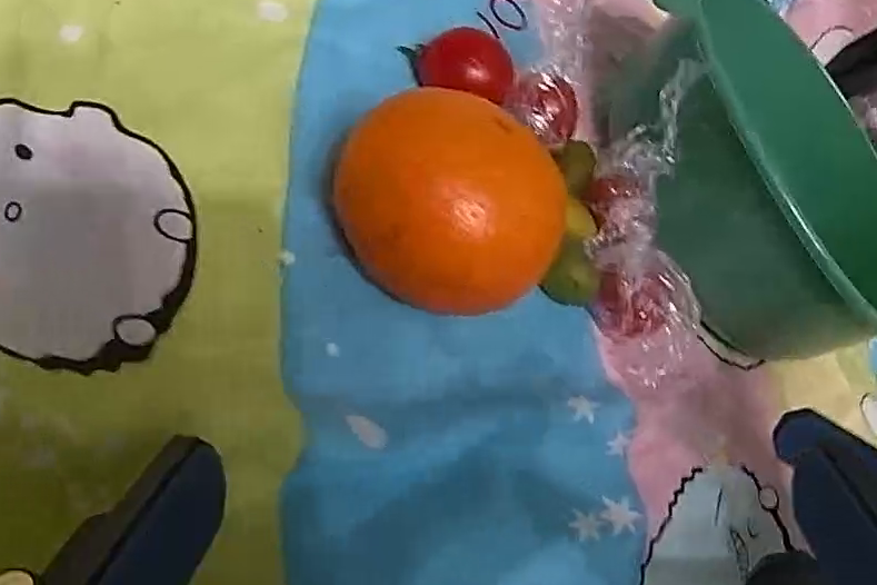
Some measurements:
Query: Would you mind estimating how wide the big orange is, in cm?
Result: 6.2 centimeters
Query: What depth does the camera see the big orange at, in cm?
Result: 16.4 centimeters
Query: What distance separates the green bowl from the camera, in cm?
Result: 24.2 centimeters
